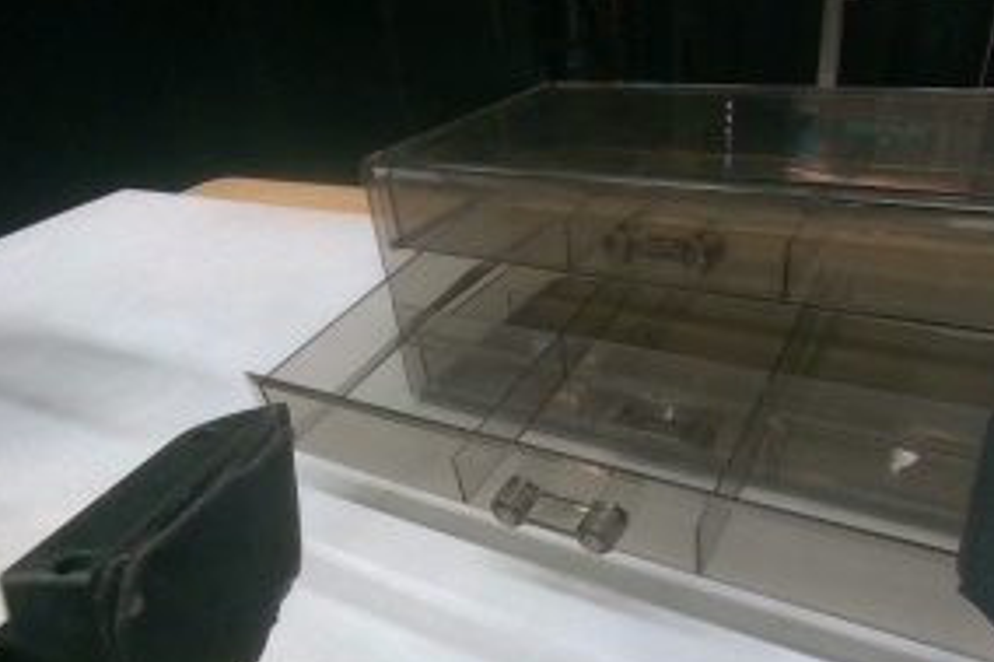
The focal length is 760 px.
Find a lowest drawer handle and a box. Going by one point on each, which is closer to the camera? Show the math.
Lowest drawer handle: at (596, 520), depth ≈ 18.8 cm
Box: at (684, 352), depth ≈ 24.9 cm
Comparison: 18.8 < 24.9
Closer: lowest drawer handle
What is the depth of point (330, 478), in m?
0.289
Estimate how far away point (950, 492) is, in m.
0.227
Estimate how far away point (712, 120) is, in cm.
31.8
